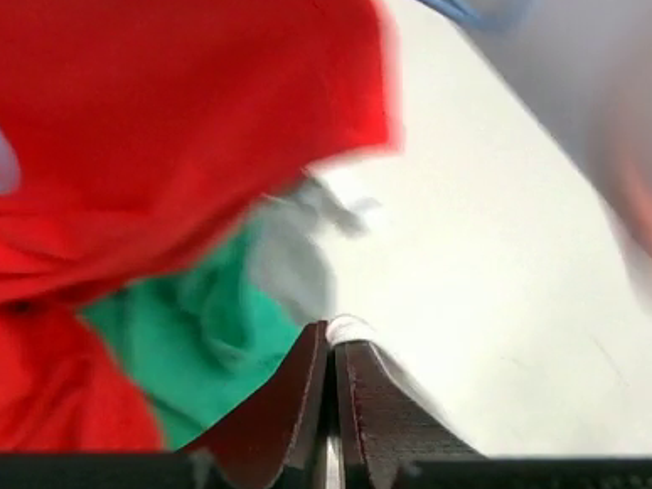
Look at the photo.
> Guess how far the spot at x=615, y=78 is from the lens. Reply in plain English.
From the viewpoint of this photo, the spot at x=615, y=78 is 26.6 inches away.
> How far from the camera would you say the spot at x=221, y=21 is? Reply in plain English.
The range from the camera to the spot at x=221, y=21 is 9.1 inches.
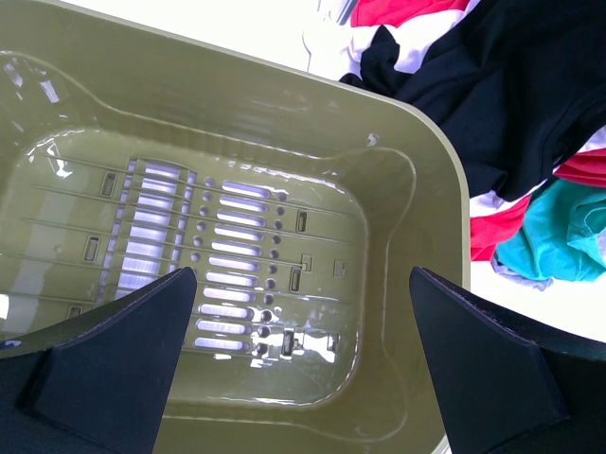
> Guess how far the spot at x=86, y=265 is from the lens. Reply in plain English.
From the viewpoint of this photo, the spot at x=86, y=265 is 13.2 inches away.
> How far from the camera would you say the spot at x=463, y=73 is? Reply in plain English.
The range from the camera to the spot at x=463, y=73 is 16.7 inches.
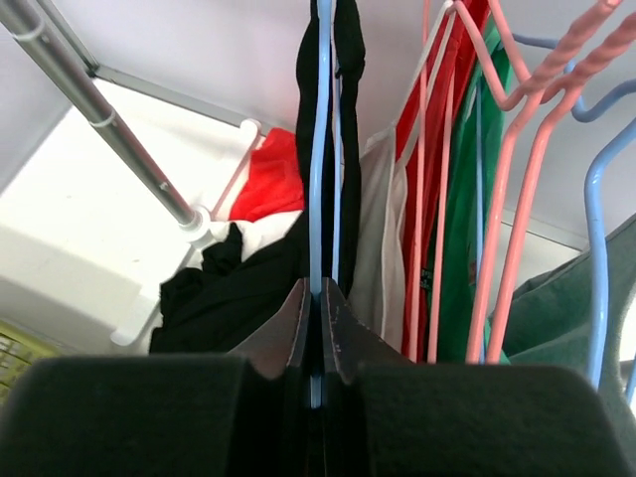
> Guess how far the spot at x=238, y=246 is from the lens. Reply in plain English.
From the viewpoint of this photo, the spot at x=238, y=246 is 20.0 inches away.
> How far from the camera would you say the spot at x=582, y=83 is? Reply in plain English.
The range from the camera to the spot at x=582, y=83 is 4.3 inches.
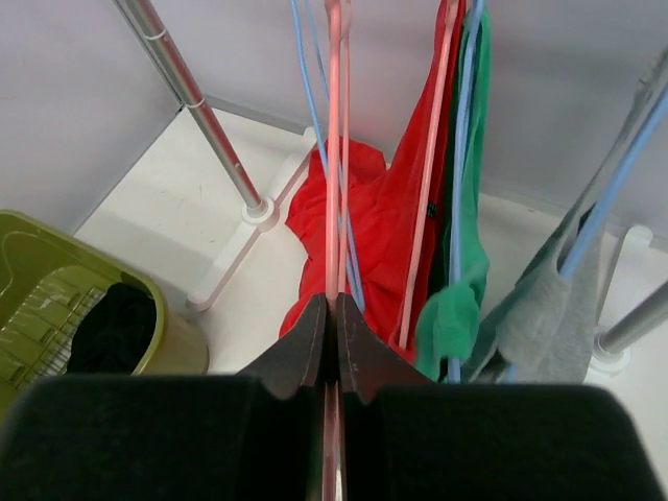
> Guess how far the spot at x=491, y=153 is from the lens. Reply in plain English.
From the viewpoint of this photo, the spot at x=491, y=153 is 23.5 inches away.
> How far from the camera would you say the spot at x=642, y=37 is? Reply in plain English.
The range from the camera to the spot at x=642, y=37 is 15.1 inches.
